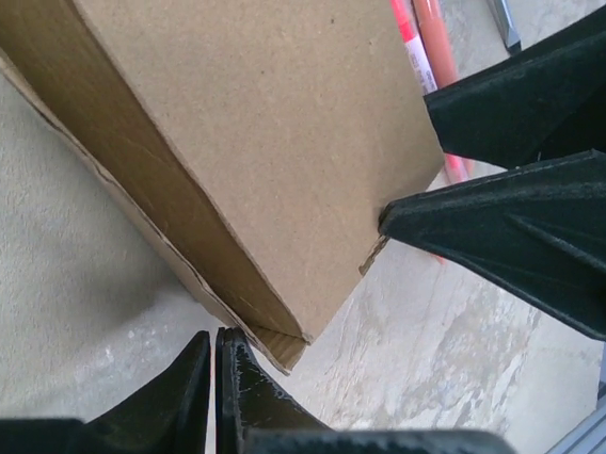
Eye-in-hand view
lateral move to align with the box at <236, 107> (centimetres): right by 0.6
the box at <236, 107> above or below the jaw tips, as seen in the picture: above
